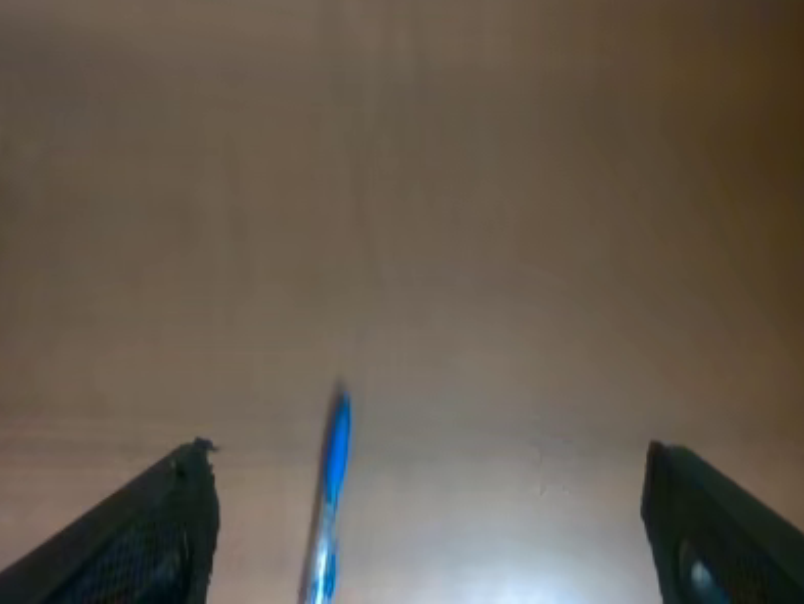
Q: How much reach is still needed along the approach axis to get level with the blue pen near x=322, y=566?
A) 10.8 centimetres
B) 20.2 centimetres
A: B) 20.2 centimetres
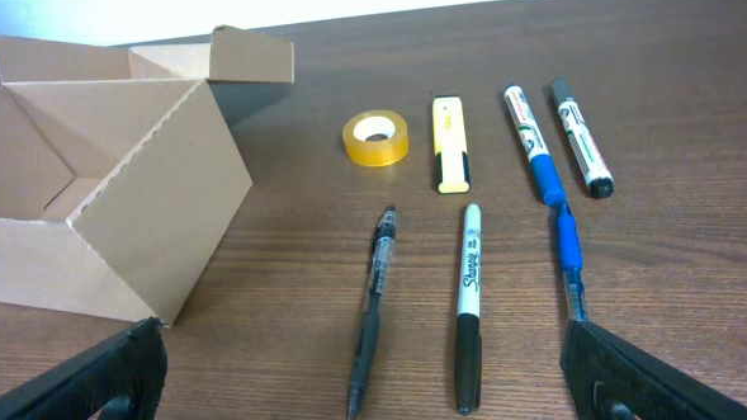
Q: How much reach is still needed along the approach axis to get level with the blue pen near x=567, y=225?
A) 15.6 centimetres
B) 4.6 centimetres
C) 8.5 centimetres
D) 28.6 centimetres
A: A) 15.6 centimetres
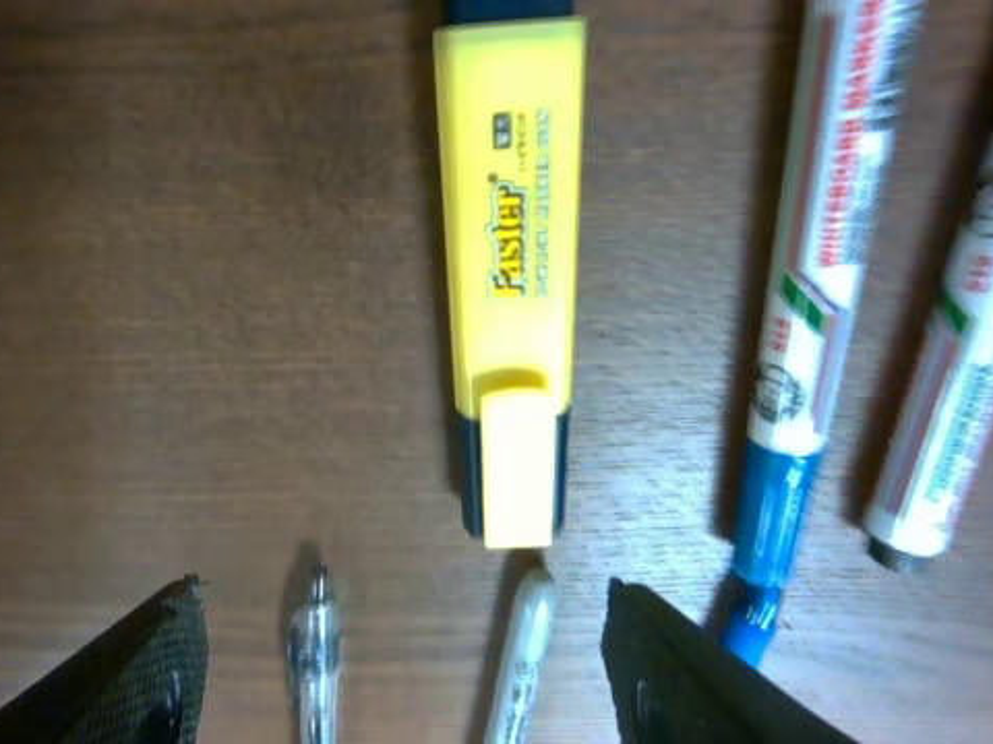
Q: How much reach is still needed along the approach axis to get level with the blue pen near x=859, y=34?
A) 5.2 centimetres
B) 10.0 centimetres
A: A) 5.2 centimetres
